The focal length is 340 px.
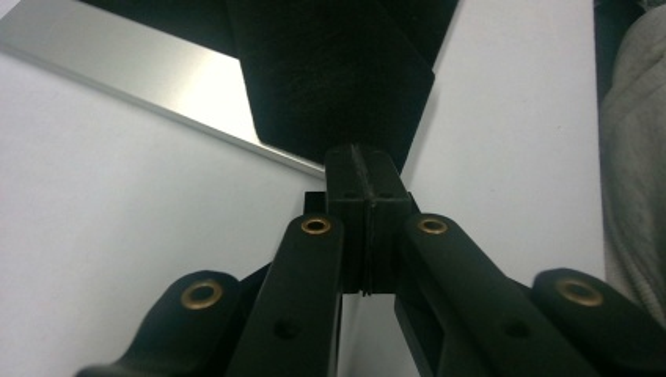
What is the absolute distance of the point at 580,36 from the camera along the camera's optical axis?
14.1 cm

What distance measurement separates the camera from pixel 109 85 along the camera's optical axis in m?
0.12

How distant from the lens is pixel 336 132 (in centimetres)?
11.2

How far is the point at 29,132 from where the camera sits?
116 mm

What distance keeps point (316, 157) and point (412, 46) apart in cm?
6.1

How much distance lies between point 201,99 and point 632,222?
212mm

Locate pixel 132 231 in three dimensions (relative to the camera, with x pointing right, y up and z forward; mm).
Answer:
(-61, -14, 105)

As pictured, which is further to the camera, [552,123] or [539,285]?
[552,123]

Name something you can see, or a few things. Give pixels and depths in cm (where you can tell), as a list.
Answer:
- strap (338, 71): 12.4 cm
- grey sleeve (633, 157)

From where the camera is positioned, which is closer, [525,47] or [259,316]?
[259,316]

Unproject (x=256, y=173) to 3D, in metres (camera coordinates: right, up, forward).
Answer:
(-0.025, 0.005, 0.114)

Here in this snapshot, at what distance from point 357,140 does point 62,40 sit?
122 millimetres

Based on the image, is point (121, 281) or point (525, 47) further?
point (525, 47)

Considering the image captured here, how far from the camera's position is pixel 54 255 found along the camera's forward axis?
0.10m

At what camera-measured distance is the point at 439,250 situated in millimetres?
67

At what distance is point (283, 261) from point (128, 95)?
99mm

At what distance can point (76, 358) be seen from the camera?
0.09 metres

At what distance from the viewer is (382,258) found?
0.270 feet
